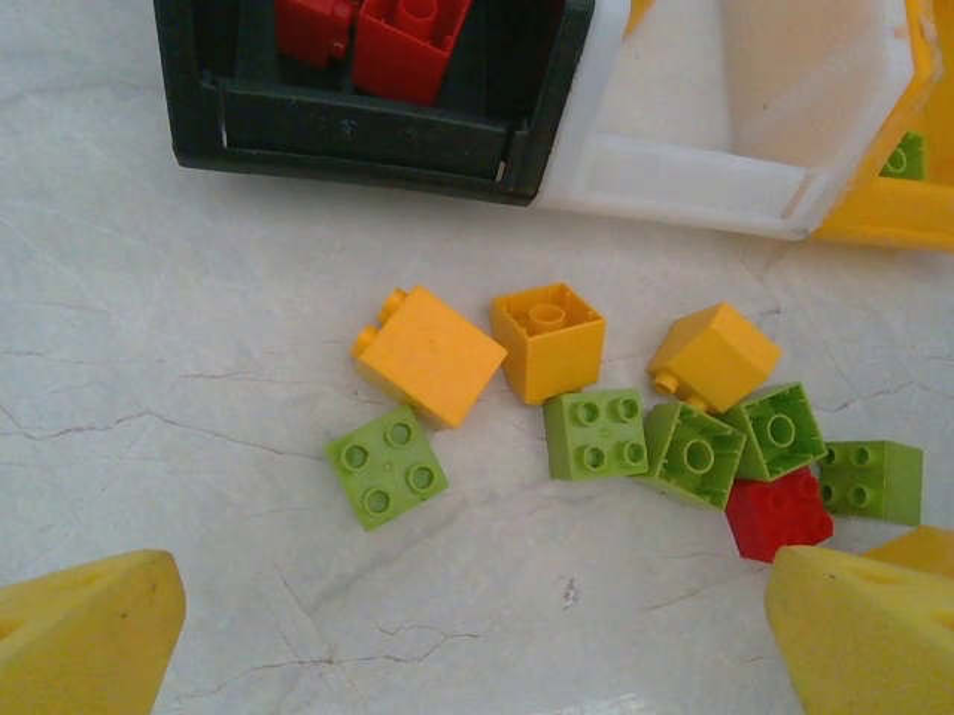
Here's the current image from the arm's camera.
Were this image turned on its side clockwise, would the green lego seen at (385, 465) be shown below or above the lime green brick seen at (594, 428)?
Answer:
above
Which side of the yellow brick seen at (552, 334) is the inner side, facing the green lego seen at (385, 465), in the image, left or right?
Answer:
left
